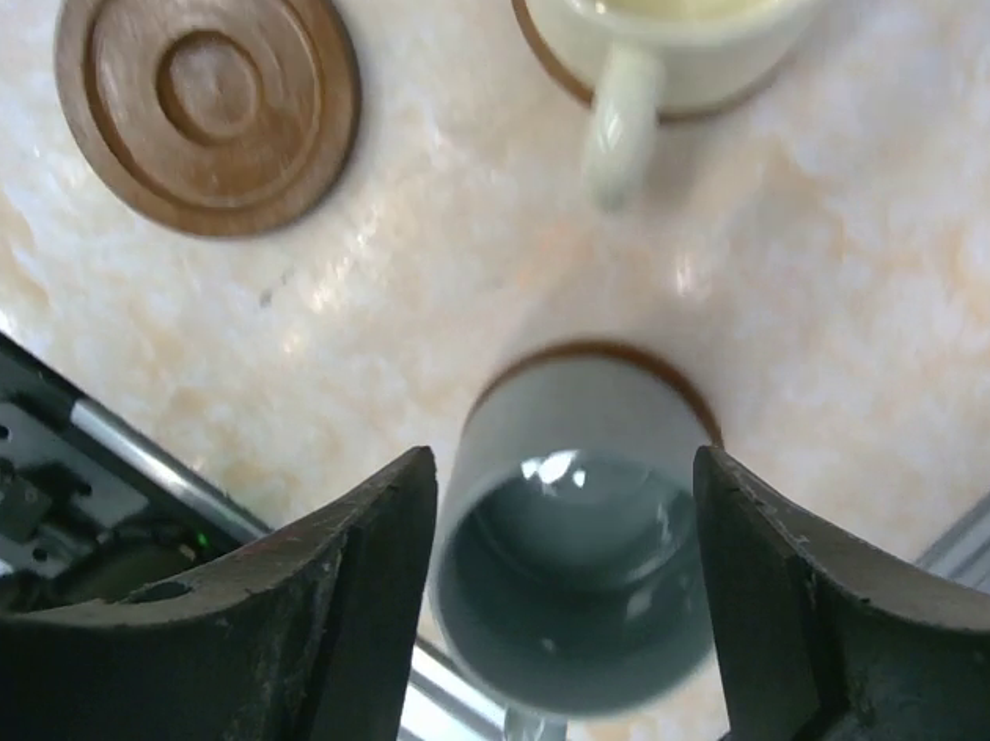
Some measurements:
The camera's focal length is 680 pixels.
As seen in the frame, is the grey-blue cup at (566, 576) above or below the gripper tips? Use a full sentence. The grey-blue cup at (566, 576) appears below the gripper tips in the frame.
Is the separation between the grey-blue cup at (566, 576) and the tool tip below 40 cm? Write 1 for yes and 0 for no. 1
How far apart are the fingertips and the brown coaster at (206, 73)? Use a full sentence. Measured from the fingertips, the brown coaster at (206, 73) is 21.1 cm away.
